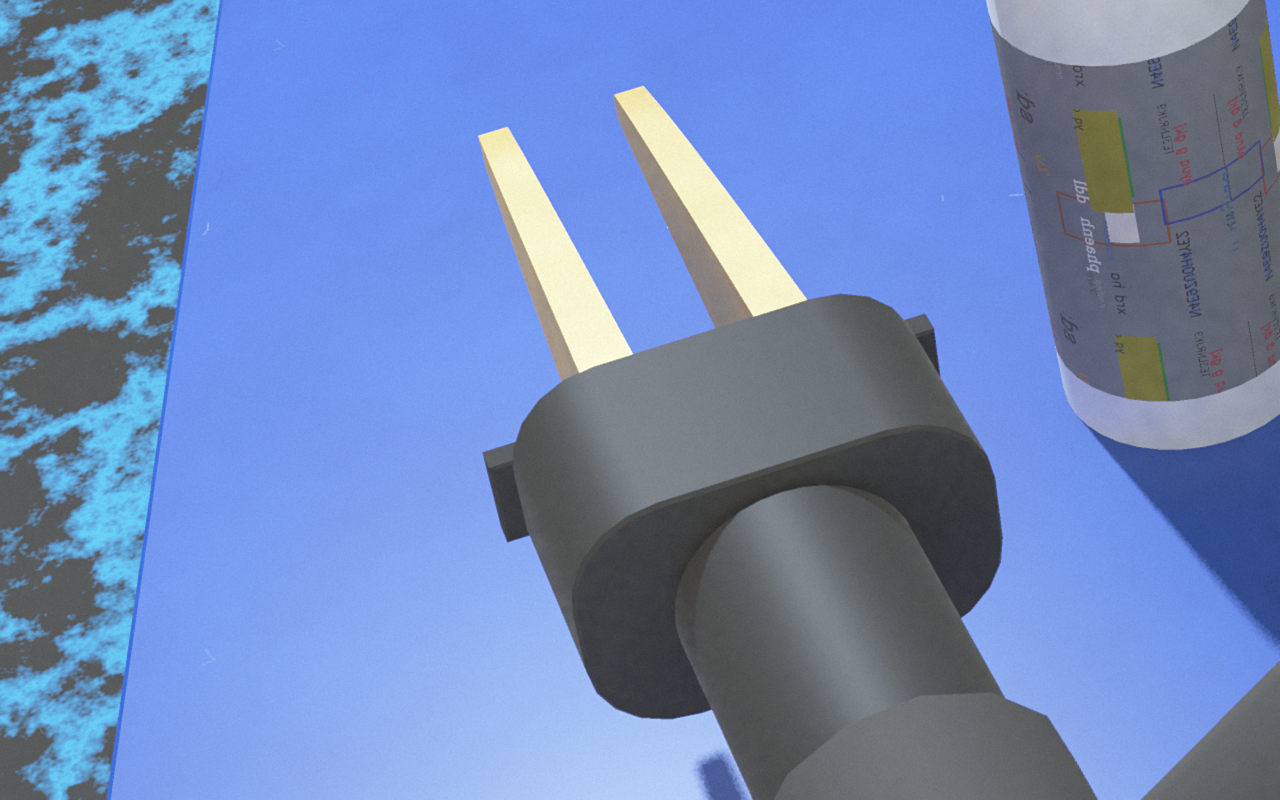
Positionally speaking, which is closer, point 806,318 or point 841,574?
point 841,574

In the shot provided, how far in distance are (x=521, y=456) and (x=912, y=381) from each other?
0.074 metres

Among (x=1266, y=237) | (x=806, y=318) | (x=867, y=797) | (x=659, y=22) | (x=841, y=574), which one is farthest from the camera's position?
(x=659, y=22)

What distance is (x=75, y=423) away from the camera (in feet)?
6.807

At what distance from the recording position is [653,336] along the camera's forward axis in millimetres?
867

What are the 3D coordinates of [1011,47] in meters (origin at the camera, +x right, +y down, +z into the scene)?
(0.080, -0.076, 0.735)

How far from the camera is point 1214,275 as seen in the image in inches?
29.84

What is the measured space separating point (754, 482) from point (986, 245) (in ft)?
0.914

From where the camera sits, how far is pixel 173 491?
2.835ft

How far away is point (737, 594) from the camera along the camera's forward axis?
58.6 cm

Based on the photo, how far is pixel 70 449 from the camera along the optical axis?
205.6 centimetres

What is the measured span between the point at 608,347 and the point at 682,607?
0.065 m

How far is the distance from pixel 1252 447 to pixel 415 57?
0.311m

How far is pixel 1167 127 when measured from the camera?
2.397 feet

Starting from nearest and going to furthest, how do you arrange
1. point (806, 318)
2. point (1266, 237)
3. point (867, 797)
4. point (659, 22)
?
point (867, 797) → point (806, 318) → point (1266, 237) → point (659, 22)

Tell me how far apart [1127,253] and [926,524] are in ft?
0.521

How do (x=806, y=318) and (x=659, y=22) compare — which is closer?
(x=806, y=318)

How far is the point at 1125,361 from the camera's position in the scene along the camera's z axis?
77.7 centimetres

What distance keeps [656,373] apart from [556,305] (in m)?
0.045

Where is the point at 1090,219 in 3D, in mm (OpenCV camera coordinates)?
(99, -40, 752)

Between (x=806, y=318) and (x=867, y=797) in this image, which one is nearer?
(x=867, y=797)

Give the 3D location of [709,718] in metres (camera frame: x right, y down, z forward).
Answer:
(0.015, 0.071, 0.759)

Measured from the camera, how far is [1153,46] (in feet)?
2.353
